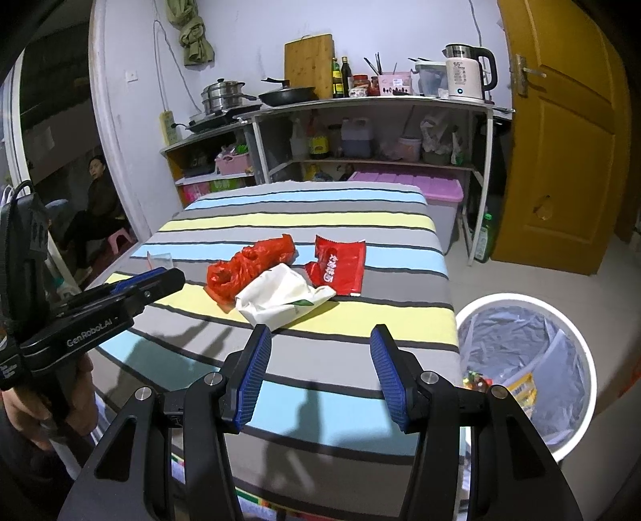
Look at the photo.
Question: Which one is closer up, the spot at pixel (198, 75) or the spot at pixel (330, 57)?
Answer: The spot at pixel (330, 57) sits closer.

Question: Tell me the distance from the viewpoint to the spot at pixel (346, 65).
Answer: Its depth is about 972 mm.

Question: Along the viewing direction, how far away is the spot at pixel (409, 371)?
Answer: Estimated at 79 mm.

Question: Farther one, the spot at pixel (409, 396) or the spot at pixel (139, 145)?
Answer: The spot at pixel (139, 145) is the farther one.

Question: From where this photo was taken, how far away is the spot at pixel (183, 370)?
Answer: 205 mm.

